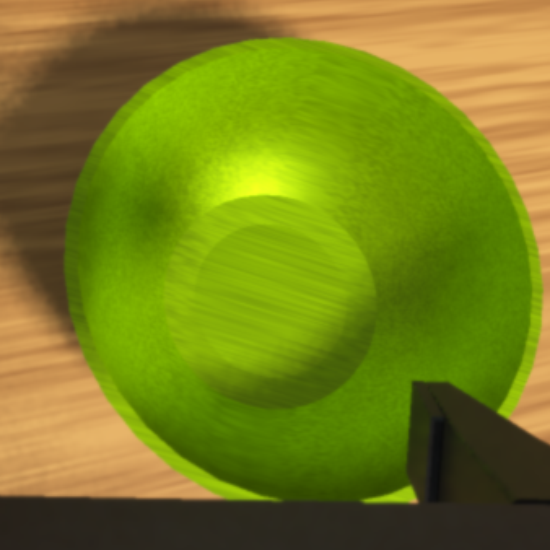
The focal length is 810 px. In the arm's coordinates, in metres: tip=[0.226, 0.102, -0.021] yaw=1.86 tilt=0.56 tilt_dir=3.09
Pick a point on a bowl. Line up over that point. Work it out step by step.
Bowl: at (296, 269)
Going straight down, the gripper lands at: (158, 435)
Error right in the image ≈ 0.043 m
Error up in the image ≈ 0.050 m
Image right, in the arm's axes = (cos(yaw), sin(yaw)) = (cos(1.86), sin(1.86)) = (-0.285, 0.958)
Image up, in the arm's axes = (-sin(yaw), cos(yaw)) = (-0.958, -0.285)
Move = error right · image right + error up · image up = 0.043 · (-0.285, 0.958) + 0.050 · (-0.958, -0.285) = (-0.060, 0.027) m
New position = tip + move = (0.226, 0.102) + (-0.060, 0.027) = (0.166, 0.129) m
Length of the move = √((-0.060)² + 0.027²) = 0.066 m
Lined up already (within 0.02 m)? 0.066 ≥ 0.02, so no
